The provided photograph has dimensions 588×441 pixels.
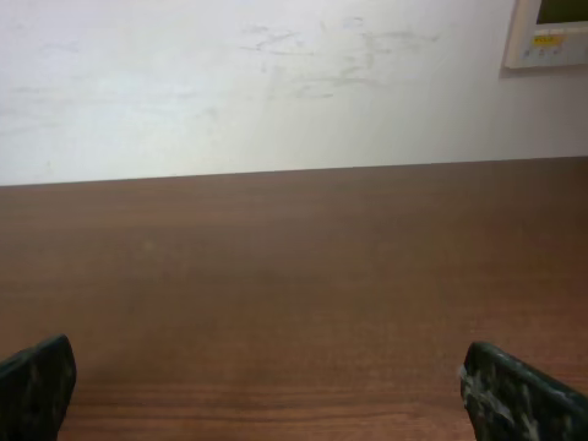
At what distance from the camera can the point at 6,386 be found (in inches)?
2.69

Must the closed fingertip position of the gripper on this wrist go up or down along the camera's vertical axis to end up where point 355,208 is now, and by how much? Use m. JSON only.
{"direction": "up", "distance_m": 0.049}

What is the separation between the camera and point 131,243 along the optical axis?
0.458m

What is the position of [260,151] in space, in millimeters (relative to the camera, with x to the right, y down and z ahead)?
(-52, -107, 612)

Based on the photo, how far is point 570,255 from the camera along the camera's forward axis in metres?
0.423

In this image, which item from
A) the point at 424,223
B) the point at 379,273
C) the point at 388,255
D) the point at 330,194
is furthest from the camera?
the point at 330,194

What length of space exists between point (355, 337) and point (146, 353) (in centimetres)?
17.1

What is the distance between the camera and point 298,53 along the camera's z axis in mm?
547

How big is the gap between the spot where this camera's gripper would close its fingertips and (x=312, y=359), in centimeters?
22.8

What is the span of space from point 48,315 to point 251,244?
21.4cm

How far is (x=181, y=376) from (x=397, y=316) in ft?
0.610

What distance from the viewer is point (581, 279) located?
390mm

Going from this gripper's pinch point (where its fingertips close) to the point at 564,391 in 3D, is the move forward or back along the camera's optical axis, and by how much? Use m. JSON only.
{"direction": "back", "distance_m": 0.023}

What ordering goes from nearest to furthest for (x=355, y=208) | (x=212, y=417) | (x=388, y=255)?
(x=212, y=417) → (x=388, y=255) → (x=355, y=208)

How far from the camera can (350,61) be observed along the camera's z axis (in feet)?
1.830

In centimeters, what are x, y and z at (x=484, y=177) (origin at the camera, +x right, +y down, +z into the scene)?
(27.7, -6.4, 59.4)

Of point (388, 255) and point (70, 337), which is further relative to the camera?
point (388, 255)

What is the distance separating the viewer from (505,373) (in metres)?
0.082

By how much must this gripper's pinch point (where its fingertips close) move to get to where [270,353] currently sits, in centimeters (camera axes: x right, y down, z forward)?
(-1.4, 7.1, 22.1)

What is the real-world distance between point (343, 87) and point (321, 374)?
41.4cm

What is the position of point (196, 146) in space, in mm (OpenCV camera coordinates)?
(-149, -114, 601)

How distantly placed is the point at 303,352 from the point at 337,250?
5.77 inches

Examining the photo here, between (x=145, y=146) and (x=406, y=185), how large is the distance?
0.393m

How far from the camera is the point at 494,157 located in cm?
64.3

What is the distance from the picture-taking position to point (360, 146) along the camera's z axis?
620 mm

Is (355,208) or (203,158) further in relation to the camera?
(203,158)

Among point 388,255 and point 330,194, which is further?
point 330,194
